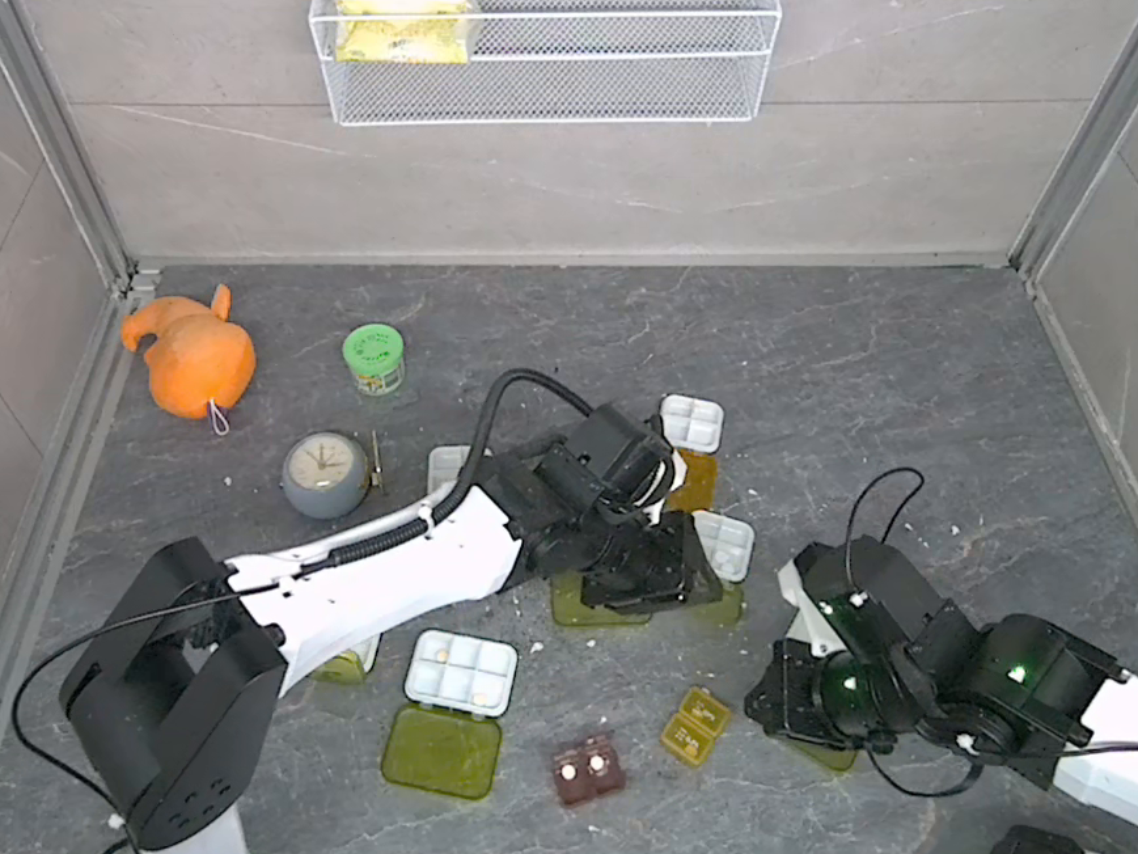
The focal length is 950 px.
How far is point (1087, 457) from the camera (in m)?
1.06
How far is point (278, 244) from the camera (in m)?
1.25
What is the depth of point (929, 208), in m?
1.21
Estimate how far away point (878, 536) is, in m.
0.99
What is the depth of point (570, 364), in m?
1.13
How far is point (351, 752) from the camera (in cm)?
85.3
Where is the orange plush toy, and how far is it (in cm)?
(199, 359), 103.0 cm
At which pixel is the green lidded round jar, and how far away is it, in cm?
(373, 352), 107.6 cm
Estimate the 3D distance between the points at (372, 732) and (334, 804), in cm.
6.6
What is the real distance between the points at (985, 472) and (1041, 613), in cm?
16.5
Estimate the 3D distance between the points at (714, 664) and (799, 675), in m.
0.22
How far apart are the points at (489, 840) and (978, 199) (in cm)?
93.9
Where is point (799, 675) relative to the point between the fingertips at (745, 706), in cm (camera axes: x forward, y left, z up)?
-8.6, -1.9, 5.5
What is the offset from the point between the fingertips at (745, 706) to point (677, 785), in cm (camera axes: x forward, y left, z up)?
6.5, 4.5, -9.3
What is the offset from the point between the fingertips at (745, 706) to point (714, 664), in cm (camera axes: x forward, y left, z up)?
12.5, 0.1, -0.8
